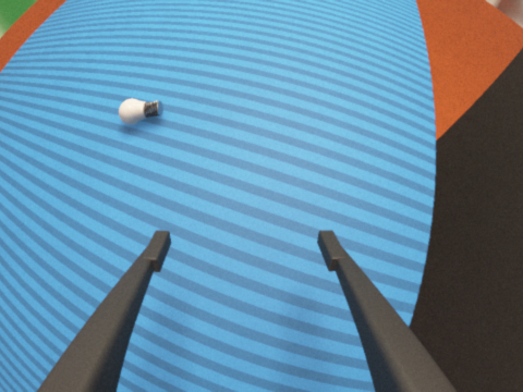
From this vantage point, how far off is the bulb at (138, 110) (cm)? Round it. Its depth is about 17 centimeters.
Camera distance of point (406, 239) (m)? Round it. The depth is 0.15 meters.
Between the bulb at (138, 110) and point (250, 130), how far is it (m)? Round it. 0.08 meters or so.
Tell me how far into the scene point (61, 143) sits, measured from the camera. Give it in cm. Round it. Approximately 18 centimeters.
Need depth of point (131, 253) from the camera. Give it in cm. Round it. It's roughly 15 centimeters from the lens.
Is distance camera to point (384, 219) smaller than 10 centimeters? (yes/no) No.
